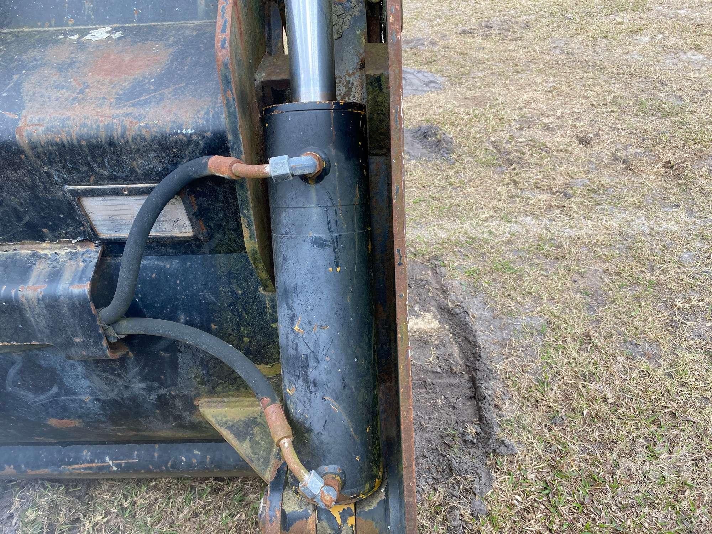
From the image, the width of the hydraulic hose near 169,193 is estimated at 2.5cm.
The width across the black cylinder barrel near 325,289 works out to 11.9cm.
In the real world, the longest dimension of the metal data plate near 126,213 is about 15.0cm.
